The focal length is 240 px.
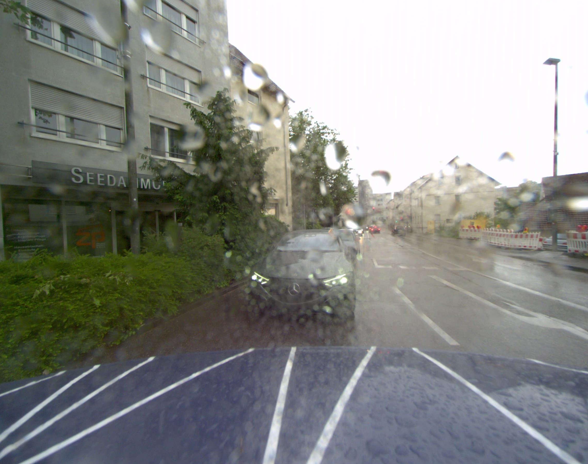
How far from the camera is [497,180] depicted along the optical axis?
1334 inches

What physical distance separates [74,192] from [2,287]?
5.65 meters

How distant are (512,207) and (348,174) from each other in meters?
63.1

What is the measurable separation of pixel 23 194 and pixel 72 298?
8312 mm

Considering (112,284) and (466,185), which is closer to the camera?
(112,284)

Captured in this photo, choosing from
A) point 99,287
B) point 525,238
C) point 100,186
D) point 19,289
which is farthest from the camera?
point 525,238

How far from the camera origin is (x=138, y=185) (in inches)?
323

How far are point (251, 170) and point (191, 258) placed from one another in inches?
139

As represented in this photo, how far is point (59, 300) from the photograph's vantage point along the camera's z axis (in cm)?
275

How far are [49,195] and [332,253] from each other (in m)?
10.1

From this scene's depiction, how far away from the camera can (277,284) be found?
151 inches

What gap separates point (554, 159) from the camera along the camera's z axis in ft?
40.2

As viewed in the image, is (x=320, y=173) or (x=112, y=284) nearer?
(x=112, y=284)

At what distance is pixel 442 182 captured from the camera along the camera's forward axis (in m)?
36.6

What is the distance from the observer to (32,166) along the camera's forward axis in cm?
649

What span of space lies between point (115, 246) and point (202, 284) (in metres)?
7.54

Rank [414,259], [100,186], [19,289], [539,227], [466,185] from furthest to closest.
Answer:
1. [466,185]
2. [539,227]
3. [414,259]
4. [100,186]
5. [19,289]

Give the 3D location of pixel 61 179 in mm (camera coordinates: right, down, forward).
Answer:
(-6804, -1553, 6905)

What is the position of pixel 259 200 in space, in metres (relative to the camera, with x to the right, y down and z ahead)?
(-1.12, -1.02, 7.71)

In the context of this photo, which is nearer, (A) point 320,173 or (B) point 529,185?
(A) point 320,173

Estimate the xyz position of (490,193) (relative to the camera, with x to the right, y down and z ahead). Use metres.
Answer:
(28.86, -5.73, 34.59)

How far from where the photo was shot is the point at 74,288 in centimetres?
310

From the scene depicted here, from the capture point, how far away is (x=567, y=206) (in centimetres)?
2503
